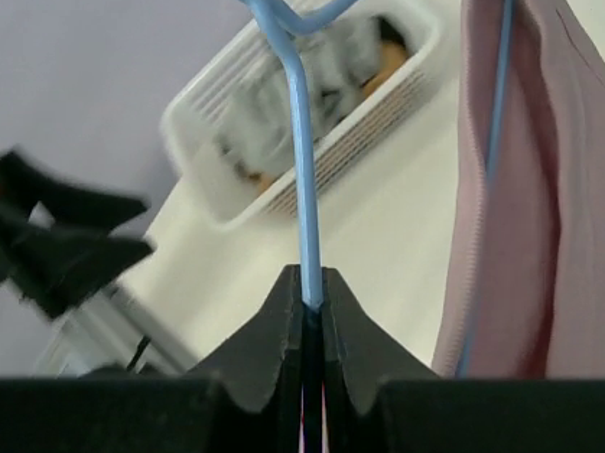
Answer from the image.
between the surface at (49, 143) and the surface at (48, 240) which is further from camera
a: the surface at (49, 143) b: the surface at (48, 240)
a: the surface at (49, 143)

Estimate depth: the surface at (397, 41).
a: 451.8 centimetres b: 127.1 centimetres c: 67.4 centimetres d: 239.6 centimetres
c: 67.4 centimetres

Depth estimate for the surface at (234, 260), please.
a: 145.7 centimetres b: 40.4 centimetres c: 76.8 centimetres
c: 76.8 centimetres

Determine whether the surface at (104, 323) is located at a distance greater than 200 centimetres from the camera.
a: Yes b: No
b: No

